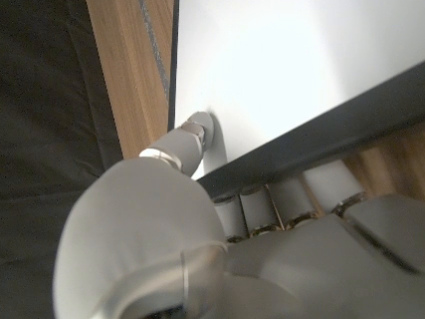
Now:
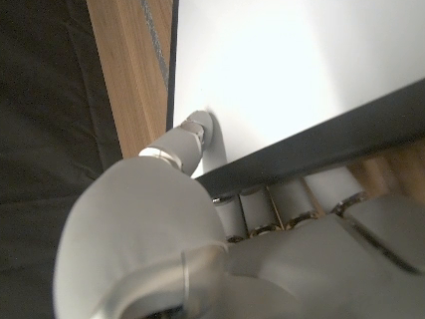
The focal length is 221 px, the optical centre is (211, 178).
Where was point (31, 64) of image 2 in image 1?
[32, 63]
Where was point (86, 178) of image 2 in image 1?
[86, 174]
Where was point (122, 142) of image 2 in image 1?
[122, 139]
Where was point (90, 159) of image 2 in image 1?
[90, 155]
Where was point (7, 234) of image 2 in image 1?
[11, 228]
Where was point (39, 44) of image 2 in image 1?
[39, 43]
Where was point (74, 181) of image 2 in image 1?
[75, 177]
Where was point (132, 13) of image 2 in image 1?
[131, 14]
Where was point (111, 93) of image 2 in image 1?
[111, 91]
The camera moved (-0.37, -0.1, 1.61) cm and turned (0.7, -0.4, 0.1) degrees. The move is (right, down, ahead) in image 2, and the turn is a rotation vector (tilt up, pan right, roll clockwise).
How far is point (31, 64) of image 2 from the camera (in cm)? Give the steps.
Same point in image 1: (32, 63)
Lens distortion: small, but non-square pixels can throw off triangulation
Depth ~ 46.8 cm
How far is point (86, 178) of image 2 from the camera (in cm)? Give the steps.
Same point in image 1: (86, 174)
Lens distortion: small
Without the rotation = (86, 174) rotated by (-0.7, 0.4, -0.1) degrees = (88, 177)
Disparity in x = 88 - 86 = 2 px, too small to triangulate
Depth ~ 47.0 cm
